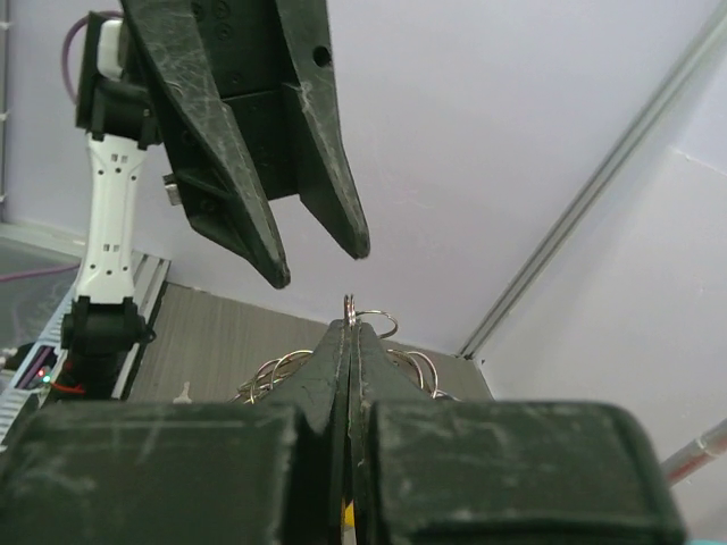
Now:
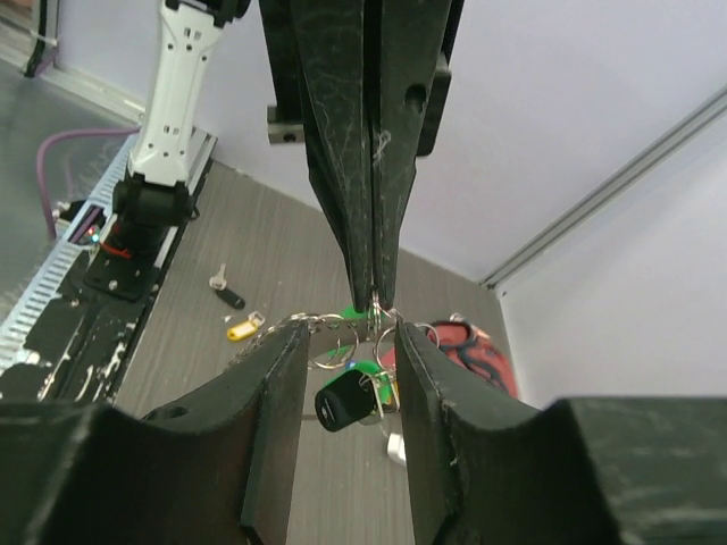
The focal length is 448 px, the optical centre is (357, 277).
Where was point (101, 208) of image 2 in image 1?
[52, 347]
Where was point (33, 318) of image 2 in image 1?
out of view
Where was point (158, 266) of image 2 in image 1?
[116, 396]
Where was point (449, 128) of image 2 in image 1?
[390, 213]
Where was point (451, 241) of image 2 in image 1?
[418, 319]
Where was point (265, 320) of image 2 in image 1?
hidden
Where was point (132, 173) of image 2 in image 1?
[77, 298]
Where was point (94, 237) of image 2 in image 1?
[45, 379]
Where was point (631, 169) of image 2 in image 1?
[566, 220]
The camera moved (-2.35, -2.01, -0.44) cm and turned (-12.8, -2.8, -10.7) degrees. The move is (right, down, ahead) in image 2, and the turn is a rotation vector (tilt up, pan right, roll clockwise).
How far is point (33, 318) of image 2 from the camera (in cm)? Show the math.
In image 1: out of view, so can't triangulate
Depth ≈ 51.0 cm
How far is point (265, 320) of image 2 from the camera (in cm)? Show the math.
In image 1: hidden, so can't triangulate
Depth ≈ 67.9 cm
